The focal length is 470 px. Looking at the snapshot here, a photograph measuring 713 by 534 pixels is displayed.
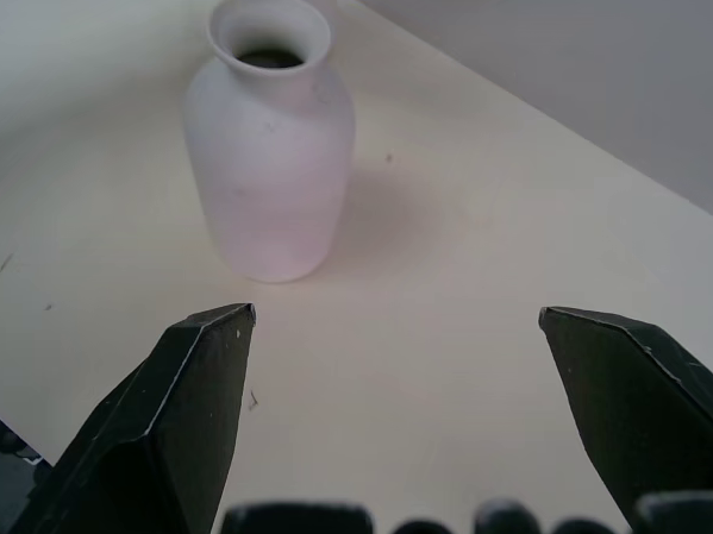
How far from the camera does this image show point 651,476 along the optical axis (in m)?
0.07

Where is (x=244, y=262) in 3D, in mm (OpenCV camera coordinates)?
(-61, -3, 258)

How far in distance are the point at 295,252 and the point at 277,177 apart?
0.06 metres

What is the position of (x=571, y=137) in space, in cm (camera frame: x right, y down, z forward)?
(19.5, -11.8, 42.3)

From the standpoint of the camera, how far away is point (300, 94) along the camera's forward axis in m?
0.18

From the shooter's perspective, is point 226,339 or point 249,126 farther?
point 249,126

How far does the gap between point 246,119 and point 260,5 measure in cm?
4.4

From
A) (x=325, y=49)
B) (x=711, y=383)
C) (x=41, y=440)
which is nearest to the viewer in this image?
(x=711, y=383)

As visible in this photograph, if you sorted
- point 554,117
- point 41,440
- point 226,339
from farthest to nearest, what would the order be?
1. point 554,117
2. point 41,440
3. point 226,339

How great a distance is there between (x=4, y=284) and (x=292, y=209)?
0.604 feet

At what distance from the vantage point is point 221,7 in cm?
17.6

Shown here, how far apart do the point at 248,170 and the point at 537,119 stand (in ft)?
1.06

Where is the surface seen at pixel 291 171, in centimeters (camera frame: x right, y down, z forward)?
(-2.8, -4.0, 19.8)

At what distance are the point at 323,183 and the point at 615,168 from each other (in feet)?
1.04

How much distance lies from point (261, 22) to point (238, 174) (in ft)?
0.20

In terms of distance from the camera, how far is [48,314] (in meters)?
0.27

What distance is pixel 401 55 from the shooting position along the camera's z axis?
0.42 m

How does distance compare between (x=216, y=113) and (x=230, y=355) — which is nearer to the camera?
(x=230, y=355)

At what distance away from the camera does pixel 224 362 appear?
0.09m

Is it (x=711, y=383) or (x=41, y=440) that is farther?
(x=41, y=440)

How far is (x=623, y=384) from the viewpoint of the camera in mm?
75

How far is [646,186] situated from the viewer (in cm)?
40.7

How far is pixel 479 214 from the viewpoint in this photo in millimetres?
349
